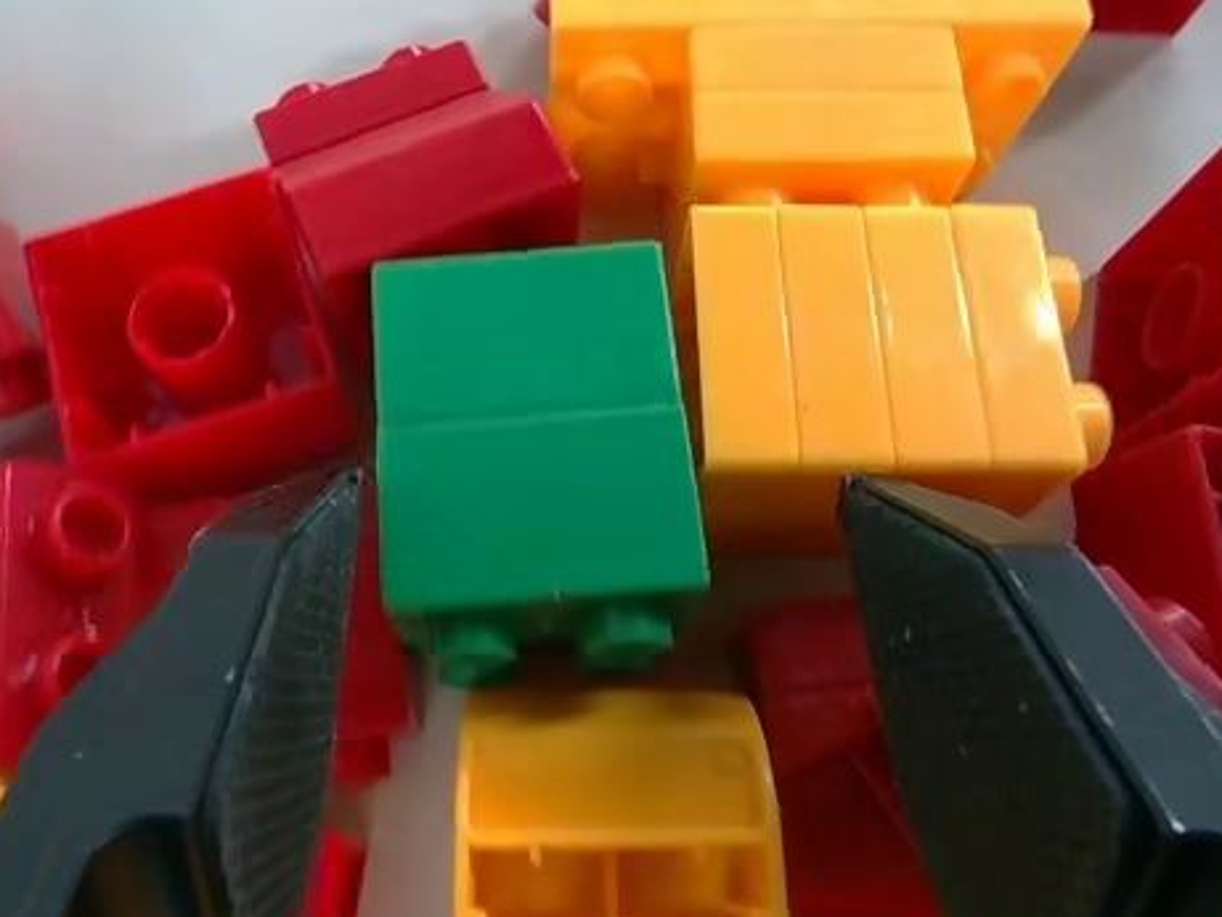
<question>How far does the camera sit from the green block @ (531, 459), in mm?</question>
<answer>Roughly 100mm.</answer>
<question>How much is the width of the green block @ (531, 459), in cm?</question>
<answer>Roughly 3.0cm.</answer>
